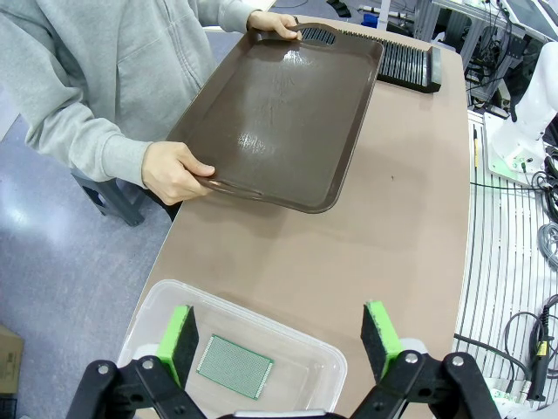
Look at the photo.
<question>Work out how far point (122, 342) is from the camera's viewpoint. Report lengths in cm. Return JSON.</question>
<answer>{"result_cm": 127.9}</answer>
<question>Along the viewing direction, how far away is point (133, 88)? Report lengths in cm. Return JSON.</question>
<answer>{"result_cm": 52.0}</answer>
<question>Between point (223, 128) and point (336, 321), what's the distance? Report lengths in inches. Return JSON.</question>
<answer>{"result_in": 15.2}</answer>
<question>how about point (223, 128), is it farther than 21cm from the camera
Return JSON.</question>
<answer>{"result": true}</answer>
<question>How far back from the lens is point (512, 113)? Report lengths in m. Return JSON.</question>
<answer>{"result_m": 0.700}</answer>
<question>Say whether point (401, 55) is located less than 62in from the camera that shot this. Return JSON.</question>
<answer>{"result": true}</answer>
